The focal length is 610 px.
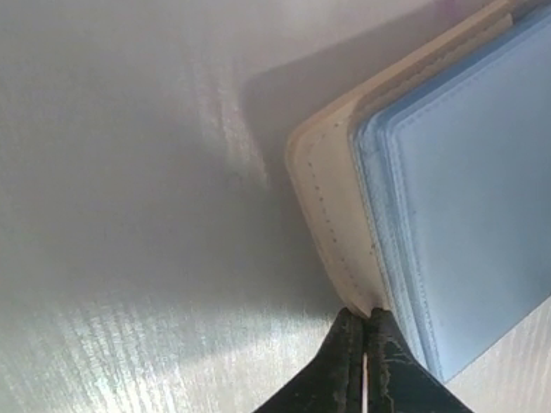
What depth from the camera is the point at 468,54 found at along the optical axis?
0.386 ft

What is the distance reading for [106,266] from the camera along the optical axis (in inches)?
4.54

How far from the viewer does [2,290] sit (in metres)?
0.109

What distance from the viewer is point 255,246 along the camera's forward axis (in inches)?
5.06

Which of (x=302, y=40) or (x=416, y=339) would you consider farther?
(x=416, y=339)

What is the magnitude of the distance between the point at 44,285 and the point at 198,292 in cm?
2.9

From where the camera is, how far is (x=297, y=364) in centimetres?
15.4

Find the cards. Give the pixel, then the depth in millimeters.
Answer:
(477, 202), 130 millimeters

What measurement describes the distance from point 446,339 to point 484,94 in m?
0.067

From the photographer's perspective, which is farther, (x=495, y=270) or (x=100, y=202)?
(x=495, y=270)

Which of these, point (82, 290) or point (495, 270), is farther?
point (495, 270)

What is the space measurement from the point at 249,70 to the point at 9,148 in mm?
40

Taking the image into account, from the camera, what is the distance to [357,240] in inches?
5.01

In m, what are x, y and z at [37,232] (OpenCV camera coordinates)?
(-0.039, 0.005, 0.107)

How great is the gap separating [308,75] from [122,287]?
0.053 metres

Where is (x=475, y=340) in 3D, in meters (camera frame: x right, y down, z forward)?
(0.055, 0.037, 0.159)

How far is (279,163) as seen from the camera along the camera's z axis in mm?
121

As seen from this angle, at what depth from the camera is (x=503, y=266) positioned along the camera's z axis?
14.8cm
